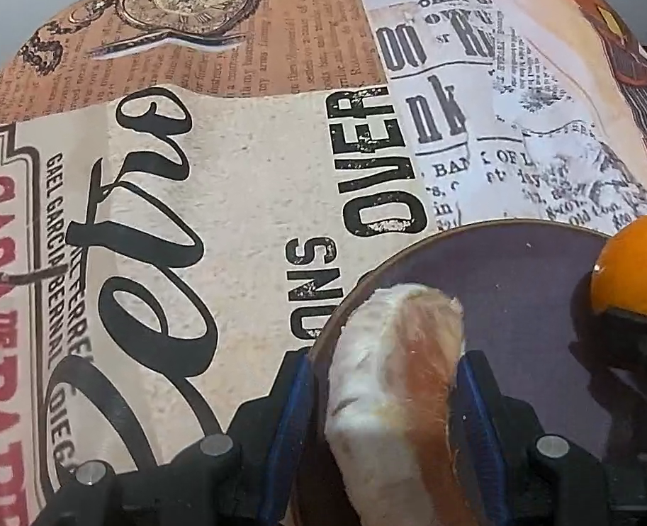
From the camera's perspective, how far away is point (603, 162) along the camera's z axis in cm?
20.8

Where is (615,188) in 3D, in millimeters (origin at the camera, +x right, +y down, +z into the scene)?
(158, -41, 197)

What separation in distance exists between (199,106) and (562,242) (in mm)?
221

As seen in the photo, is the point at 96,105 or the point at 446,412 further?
the point at 96,105

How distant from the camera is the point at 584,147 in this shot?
216 mm

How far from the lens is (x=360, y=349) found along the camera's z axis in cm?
12.8

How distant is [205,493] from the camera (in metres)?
0.07

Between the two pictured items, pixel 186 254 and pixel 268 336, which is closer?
pixel 268 336

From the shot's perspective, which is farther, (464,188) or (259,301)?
(464,188)

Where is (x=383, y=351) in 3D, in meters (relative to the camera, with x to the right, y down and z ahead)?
(0.018, 0.026, 0.127)

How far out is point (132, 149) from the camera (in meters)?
0.23

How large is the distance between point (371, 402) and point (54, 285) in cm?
17.2

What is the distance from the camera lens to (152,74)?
263 millimetres

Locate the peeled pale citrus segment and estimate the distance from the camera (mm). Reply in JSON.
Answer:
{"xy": [407, 433], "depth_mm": 115}

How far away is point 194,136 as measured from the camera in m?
0.24

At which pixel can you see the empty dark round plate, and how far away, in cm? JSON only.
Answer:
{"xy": [536, 283], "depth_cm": 16.7}

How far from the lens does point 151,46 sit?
27.8 centimetres

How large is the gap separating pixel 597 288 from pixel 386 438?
0.09m

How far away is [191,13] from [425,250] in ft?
0.97
